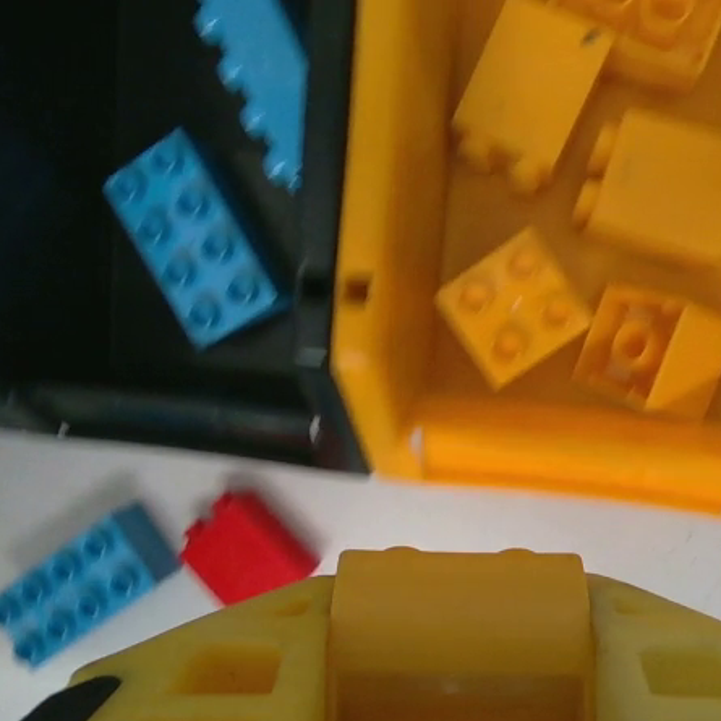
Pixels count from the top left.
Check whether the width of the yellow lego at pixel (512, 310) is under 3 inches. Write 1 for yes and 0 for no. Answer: 1
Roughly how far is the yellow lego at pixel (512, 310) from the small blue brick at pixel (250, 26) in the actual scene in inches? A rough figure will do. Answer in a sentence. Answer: Between the yellow lego at pixel (512, 310) and the small blue brick at pixel (250, 26), the distance is 4 inches.
